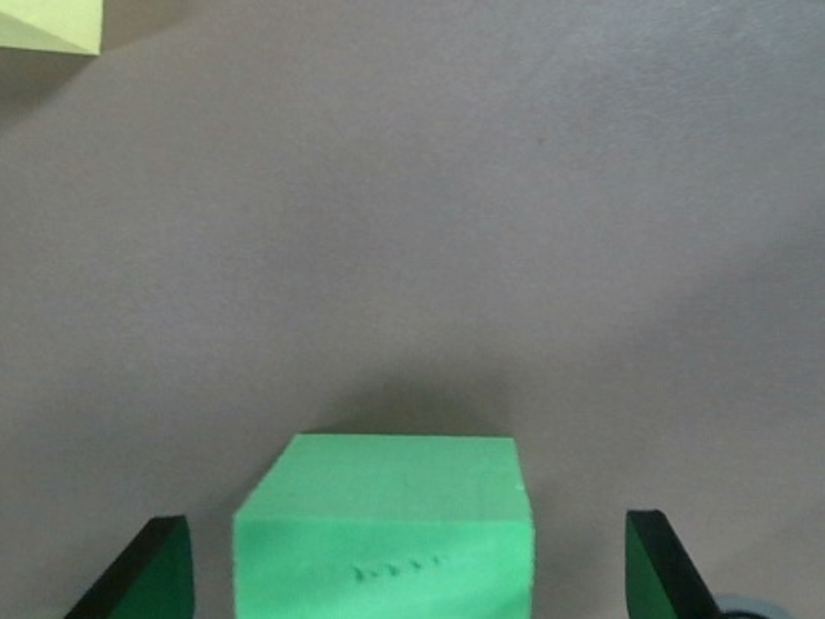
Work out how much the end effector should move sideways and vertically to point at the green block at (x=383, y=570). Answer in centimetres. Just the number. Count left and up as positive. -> [0.4, -0.3]
